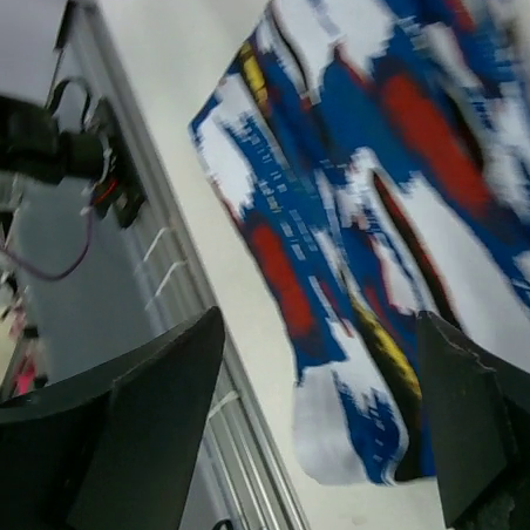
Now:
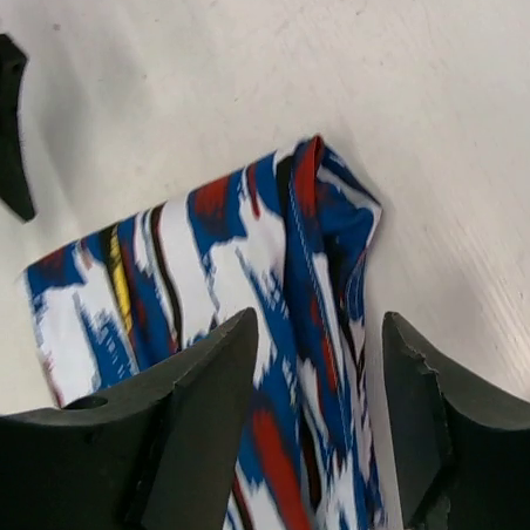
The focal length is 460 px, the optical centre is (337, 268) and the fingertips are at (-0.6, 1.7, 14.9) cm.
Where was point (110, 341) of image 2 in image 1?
[253, 135]
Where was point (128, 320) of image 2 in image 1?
[265, 102]
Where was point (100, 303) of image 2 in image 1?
[238, 109]
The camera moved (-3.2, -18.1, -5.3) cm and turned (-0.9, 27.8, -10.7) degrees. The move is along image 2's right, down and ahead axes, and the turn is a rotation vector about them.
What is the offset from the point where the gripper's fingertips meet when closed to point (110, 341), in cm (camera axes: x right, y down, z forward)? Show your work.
In image 1: (253, 135)
Lens distortion: small
With the camera's turn undone = (253, 135) rotated by (0.9, -27.8, 10.7) degrees = (14, 54)
Disparity in y = 54 − 341 = -287 px
Pixels from centre = 54 − 268 = -214 px
Depth = (focal length × move down − pixels from centre × move ahead) ÷ disparity = (460 × (-18.1) − (-214) × (-5.3)) ÷ (-287) = (-8326 − 1134.2) ÷ (-287) = -9460.2 ÷ (-287) = 33.0 cm
Right of the camera = (x − centre x) × depth ÷ focal length = (110 − 337) × 33.0 ÷ 460 = -16.3 cm
Down from the camera = (y − centre y) × depth ÷ focal length = (341 − 268) × 33.0 ÷ 460 = 5.2 cm
From the fingertips = (right, down, depth) − fingertips = (-16.3, 5.2, 33.0) − (-0.6, 1.7, 14.9) = (-15.7, 3.5, 18.1) cm
Would closing now pinch that exact spot? no
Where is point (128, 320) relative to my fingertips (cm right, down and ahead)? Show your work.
In image 1: (265, 102)
Lens distortion: small
With the camera's turn undone = (265, 102) rotated by (0.9, -27.8, 10.7) degrees = (39, 21)
Disparity in y = 21 − 320 = -299 px
Pixels from centre = 21 − 268 = -247 px
Depth = (focal length × move down − pixels from centre × move ahead) ÷ disparity = (460 × (-18.1) − (-247) × (-5.3)) ÷ (-299) = (-8326 − 1309.1) ÷ (-299) = -9635.1 ÷ (-299) = 32.2 cm
Right of the camera ≈ -14.8 cm
Down from the camera ≈ 3.7 cm
From the fingertips = (right, down, depth) − fingertips = (-14.8, 3.7, 32.2) − (-0.6, 1.7, 14.9) = (-14.2, 2.0, 17.3) cm
Would closing now pinch that exact spot? no
